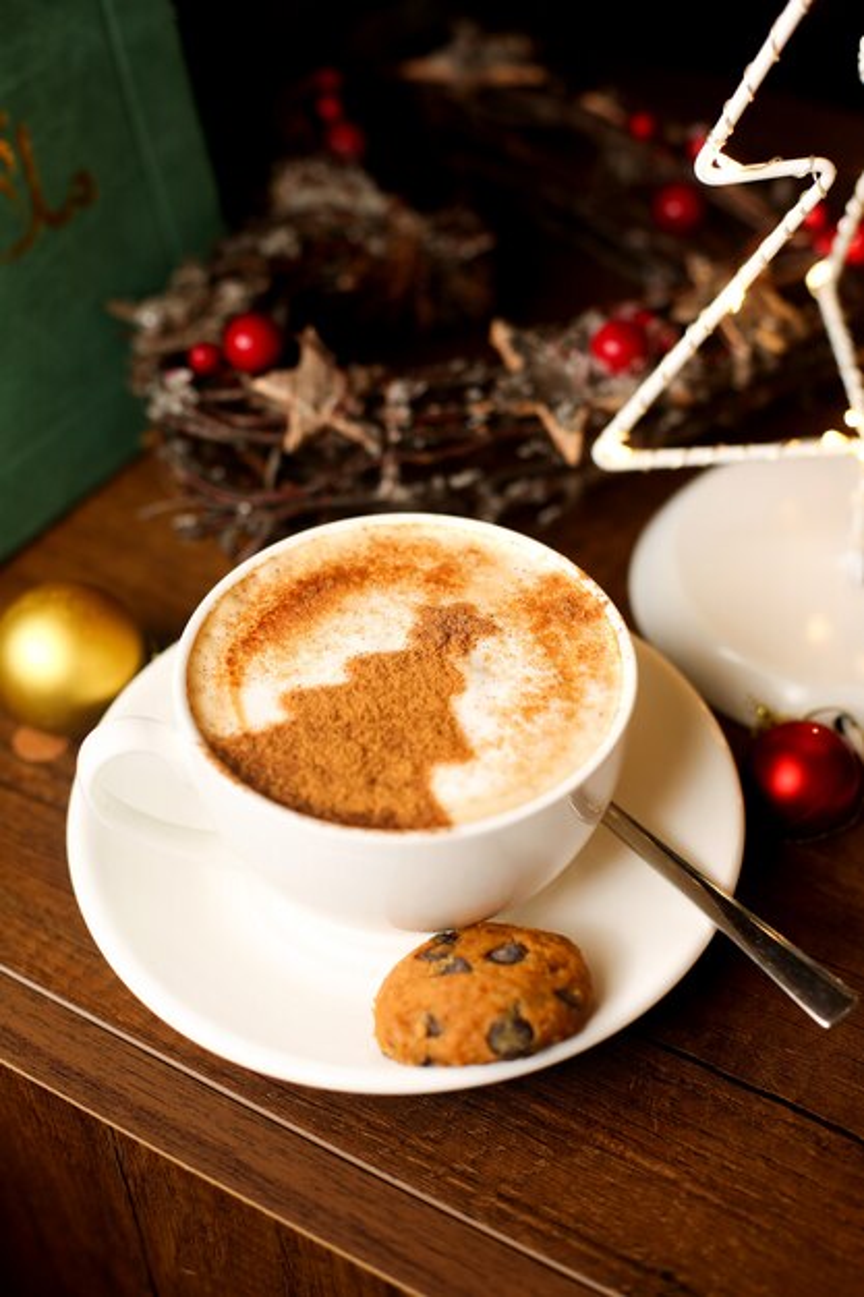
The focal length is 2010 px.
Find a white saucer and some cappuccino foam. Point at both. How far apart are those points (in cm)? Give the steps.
White saucer: pixel (336, 978), depth ≈ 45.7 cm
Cappuccino foam: pixel (407, 674), depth ≈ 45.9 cm
Gap across the image ≈ 7.1 cm
Depth gap = 45.9 - 45.7 = 0.2 cm
Total distance = √(gap across the image² + depth gap²) = √(7.1² + 0.2²) = 7.1 cm
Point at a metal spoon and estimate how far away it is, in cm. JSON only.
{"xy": [742, 925], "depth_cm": 44.9}
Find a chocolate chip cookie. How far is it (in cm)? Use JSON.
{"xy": [483, 995], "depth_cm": 43.0}
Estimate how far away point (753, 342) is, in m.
0.594
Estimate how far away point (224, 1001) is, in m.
0.447
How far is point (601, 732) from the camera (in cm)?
44.5
